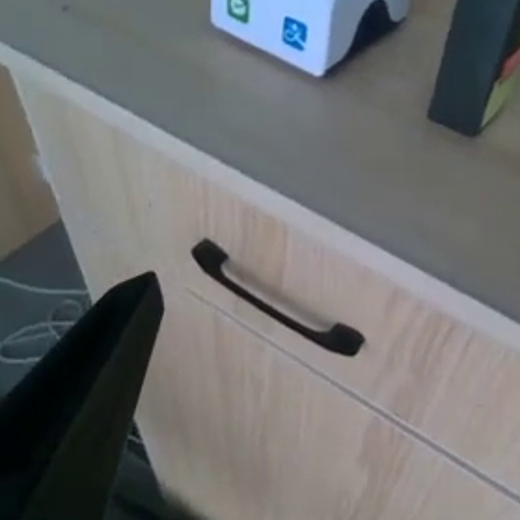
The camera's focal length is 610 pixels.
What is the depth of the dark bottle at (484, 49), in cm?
35.1
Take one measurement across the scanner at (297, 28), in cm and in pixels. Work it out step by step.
Physical size ≈ 11.5 cm
Edge pixels: (218, 28), (390, 28)
Apparent size = 390 − 218 = 172 px
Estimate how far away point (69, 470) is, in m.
0.082
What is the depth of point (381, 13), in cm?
40.4
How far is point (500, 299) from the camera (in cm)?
30.6
